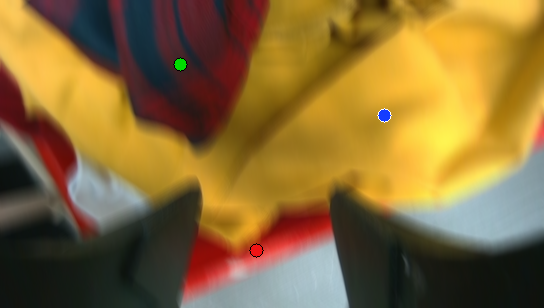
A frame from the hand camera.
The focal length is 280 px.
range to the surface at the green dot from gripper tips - 7.4 cm
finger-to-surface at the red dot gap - 9.8 cm
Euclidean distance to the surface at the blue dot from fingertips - 8.2 cm
